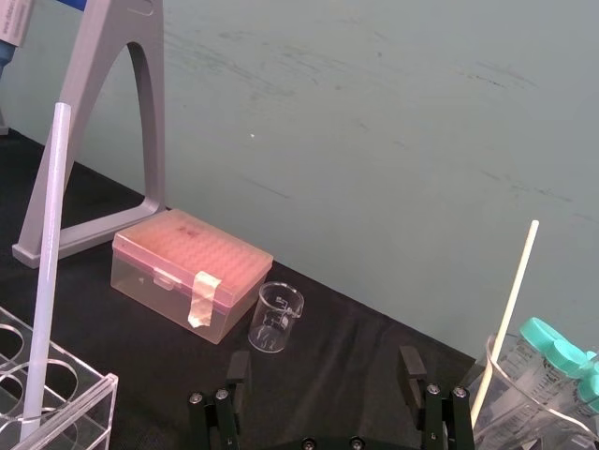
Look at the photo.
The estimated depth of the surface at (431, 101) from the camera is 23in.
The camera depth at the surface at (400, 182) is 25in.
The z-distance from the camera to the surface at (454, 123) is 23in.
